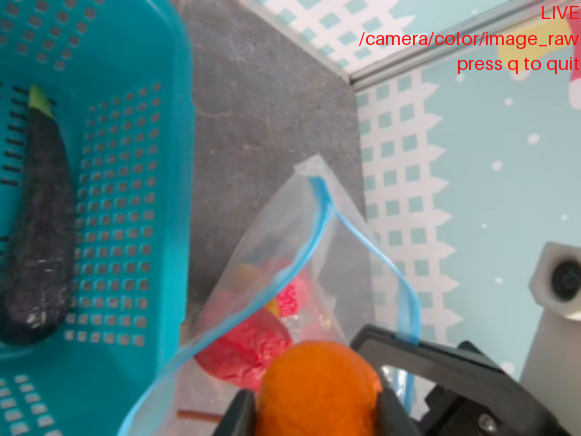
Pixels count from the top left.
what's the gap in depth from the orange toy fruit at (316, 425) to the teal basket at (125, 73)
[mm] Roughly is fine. ~172 mm
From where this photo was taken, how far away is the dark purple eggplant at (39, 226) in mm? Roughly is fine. ~213 mm
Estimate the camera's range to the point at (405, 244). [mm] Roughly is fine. ~649 mm
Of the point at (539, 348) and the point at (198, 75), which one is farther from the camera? the point at (198, 75)
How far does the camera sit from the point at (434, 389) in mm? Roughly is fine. ~167 mm
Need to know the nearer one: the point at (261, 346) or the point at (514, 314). the point at (261, 346)
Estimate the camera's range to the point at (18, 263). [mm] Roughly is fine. ~206 mm
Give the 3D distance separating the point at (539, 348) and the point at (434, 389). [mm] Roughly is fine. ~59 mm
